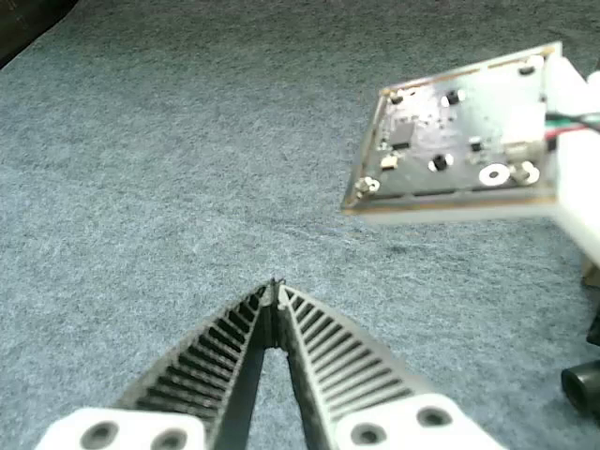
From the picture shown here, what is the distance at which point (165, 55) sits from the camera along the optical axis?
387 millimetres

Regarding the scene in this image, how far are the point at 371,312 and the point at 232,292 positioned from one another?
7.3cm

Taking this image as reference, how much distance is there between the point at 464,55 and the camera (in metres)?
0.315

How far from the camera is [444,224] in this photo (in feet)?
0.747

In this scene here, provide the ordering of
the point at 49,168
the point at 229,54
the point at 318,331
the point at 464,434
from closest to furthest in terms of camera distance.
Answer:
the point at 464,434 < the point at 318,331 < the point at 49,168 < the point at 229,54

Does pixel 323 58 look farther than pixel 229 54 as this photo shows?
No

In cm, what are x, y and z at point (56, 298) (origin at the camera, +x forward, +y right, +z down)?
(23.8, -13.7, 4.1)

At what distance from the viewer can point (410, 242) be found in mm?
224

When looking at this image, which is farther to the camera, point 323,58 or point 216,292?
point 323,58

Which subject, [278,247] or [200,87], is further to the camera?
[200,87]

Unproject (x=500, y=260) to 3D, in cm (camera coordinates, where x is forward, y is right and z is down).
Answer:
(21.0, 9.9, 1.7)

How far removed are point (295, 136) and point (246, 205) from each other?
66mm

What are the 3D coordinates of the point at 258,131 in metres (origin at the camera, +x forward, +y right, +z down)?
(0.300, -0.030, -0.067)

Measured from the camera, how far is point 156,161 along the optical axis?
0.977 ft

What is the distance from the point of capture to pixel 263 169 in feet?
0.906

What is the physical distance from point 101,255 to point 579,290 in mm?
253

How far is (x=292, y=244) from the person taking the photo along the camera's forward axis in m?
0.236

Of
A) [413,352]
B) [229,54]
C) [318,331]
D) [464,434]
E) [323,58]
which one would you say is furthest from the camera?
[229,54]

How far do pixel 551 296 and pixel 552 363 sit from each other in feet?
0.104

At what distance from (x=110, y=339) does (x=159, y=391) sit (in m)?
0.154

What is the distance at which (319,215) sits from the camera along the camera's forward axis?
24.5 centimetres

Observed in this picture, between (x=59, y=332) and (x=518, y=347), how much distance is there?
0.740 ft

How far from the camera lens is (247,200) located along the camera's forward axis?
0.859 feet
